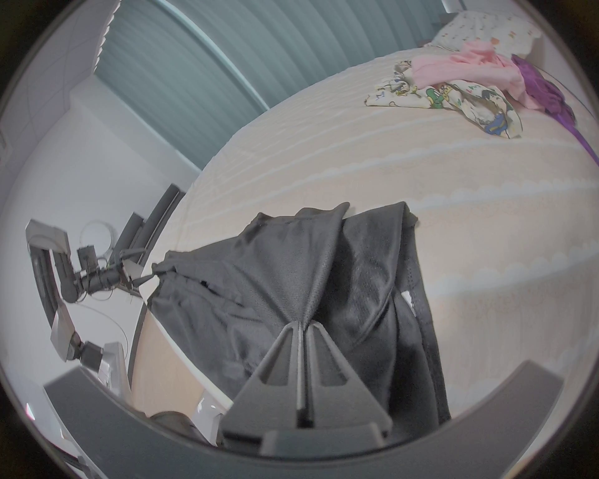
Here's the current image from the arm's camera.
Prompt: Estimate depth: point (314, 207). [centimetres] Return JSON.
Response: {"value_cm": 20}

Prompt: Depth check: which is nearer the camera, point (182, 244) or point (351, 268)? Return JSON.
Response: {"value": "point (351, 268)"}

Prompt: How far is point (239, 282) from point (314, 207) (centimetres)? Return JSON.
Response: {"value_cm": 12}

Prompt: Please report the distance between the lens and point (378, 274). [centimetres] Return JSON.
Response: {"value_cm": 11}

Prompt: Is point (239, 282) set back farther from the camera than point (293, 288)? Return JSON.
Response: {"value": true}

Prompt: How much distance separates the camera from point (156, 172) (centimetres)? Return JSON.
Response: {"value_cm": 166}

